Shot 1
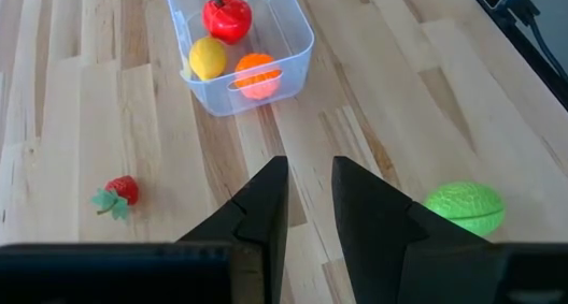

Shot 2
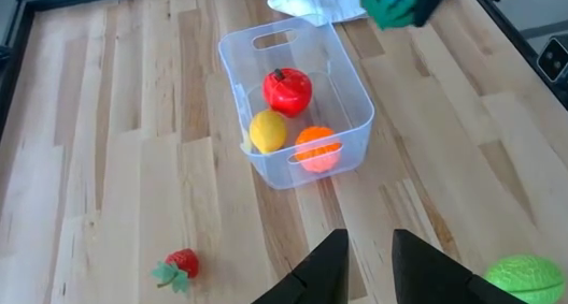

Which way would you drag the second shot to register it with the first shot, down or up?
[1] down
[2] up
2
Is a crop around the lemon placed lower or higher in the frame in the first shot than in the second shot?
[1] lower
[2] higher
2
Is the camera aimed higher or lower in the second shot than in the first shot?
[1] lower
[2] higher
2
